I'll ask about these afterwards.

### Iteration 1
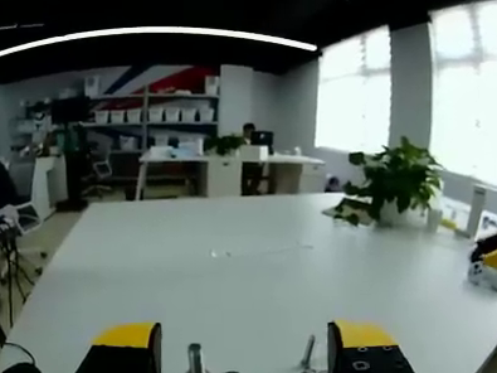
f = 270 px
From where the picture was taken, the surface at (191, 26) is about 3.6 meters away.

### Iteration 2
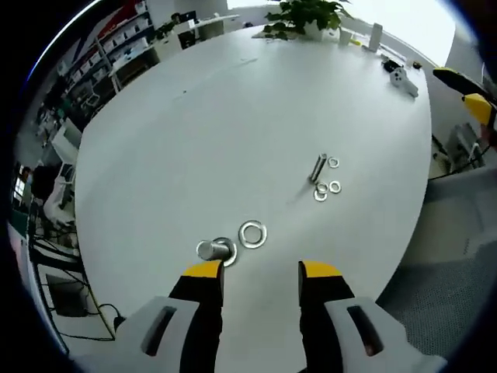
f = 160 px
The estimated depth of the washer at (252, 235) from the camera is 0.2 meters.
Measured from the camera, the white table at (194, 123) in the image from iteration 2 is 0.3 meters away.
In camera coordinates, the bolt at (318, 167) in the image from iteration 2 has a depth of 0.2 meters.
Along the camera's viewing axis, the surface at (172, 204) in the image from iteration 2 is 0.2 meters out.
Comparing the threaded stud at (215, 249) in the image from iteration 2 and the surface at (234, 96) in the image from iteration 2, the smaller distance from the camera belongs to the threaded stud at (215, 249) in the image from iteration 2.
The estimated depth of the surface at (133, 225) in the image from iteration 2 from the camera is 0.2 meters.
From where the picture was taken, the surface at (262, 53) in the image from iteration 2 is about 0.4 meters away.
